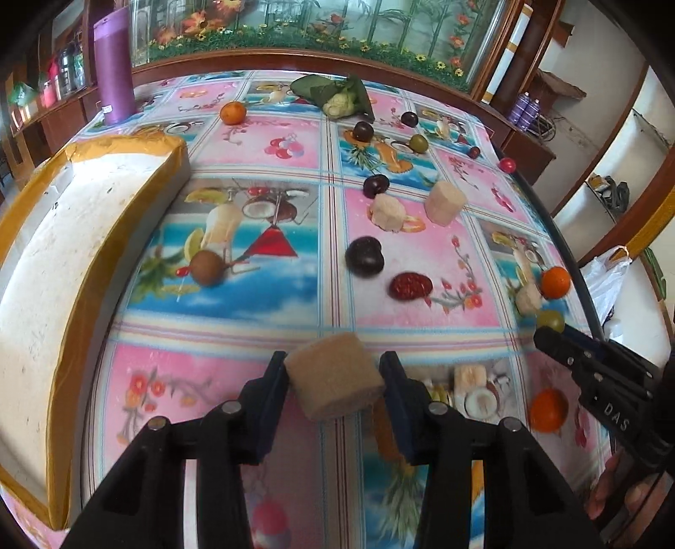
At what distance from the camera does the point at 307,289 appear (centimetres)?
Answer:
15.6
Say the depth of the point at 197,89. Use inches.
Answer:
11.9
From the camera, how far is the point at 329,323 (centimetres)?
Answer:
14.8
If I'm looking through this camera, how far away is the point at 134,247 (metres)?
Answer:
0.128
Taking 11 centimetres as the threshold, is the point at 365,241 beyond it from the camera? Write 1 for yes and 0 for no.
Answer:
1
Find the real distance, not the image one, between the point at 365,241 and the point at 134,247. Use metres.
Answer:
0.150
